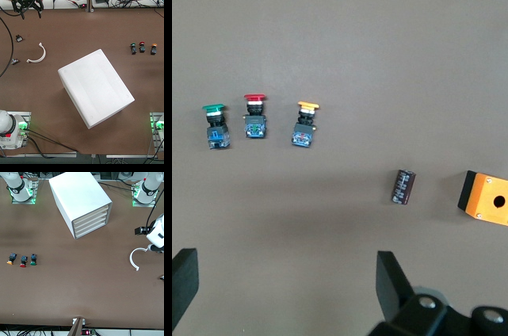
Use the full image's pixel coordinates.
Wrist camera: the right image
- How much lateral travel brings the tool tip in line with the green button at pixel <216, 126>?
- Left by 15.5 centimetres.
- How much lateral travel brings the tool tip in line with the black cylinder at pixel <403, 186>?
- Right by 18.6 centimetres.
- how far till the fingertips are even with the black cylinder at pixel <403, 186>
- 39.3 centimetres.
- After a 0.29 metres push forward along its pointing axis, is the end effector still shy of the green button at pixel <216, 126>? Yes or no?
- Yes.
